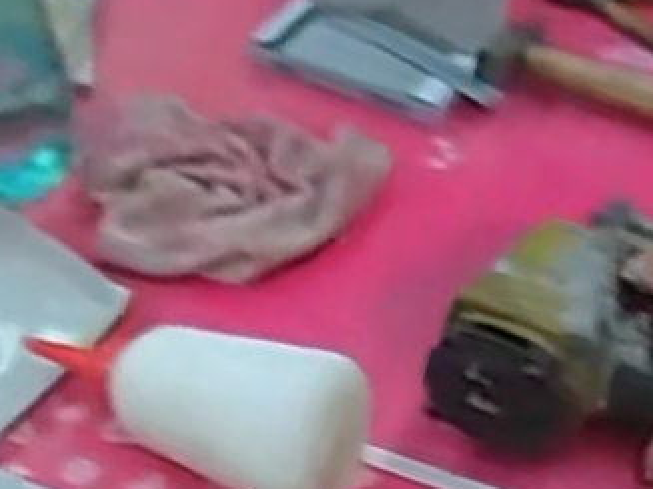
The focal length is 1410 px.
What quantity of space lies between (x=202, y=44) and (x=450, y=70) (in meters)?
0.158

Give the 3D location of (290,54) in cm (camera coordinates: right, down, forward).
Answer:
(-2.0, -10.7, 80.6)

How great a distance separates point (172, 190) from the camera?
2.284 ft

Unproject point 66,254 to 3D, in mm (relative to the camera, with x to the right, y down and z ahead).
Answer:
(-126, 5, 682)

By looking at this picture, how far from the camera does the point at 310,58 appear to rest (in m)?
0.805

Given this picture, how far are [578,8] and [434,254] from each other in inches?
9.25

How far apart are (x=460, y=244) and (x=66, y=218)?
19.5 cm

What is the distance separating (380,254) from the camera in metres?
0.687

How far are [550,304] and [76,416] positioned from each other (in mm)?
211

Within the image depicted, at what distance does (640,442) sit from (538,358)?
6.4cm

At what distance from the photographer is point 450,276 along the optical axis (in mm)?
685

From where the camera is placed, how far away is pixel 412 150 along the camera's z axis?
0.756m

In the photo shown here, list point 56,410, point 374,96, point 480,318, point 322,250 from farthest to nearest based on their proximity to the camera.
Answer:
point 374,96, point 322,250, point 56,410, point 480,318

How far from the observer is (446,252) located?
2.284 feet

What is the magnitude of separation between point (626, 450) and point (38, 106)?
0.360m

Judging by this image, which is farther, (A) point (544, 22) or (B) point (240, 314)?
(A) point (544, 22)

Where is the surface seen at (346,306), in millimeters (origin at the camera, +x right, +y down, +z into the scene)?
(9, 29, 659)

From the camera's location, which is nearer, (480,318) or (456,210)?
(480,318)

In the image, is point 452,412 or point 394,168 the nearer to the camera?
point 452,412

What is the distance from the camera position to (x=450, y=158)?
0.746m

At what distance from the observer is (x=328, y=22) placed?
2.720 feet

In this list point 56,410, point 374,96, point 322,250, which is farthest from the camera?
point 374,96

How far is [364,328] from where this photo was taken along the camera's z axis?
651mm
